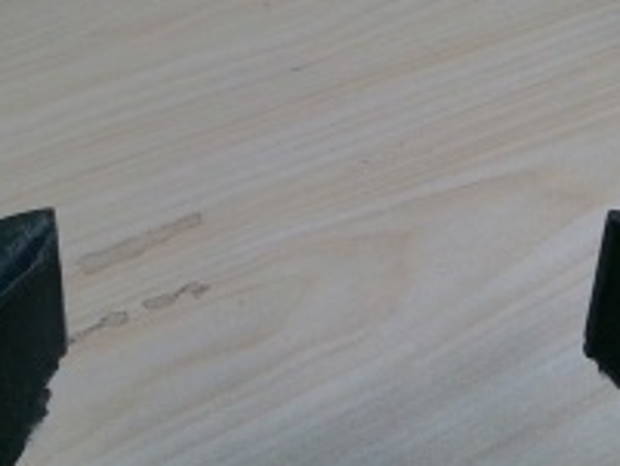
the spot at pixel (168, 337) z distance from camera - 18.2cm
estimated depth of the spot at pixel (343, 319) - 18.0cm
depth to the spot at pixel (239, 35) - 27.6cm
the spot at pixel (109, 378) z-depth - 17.5cm
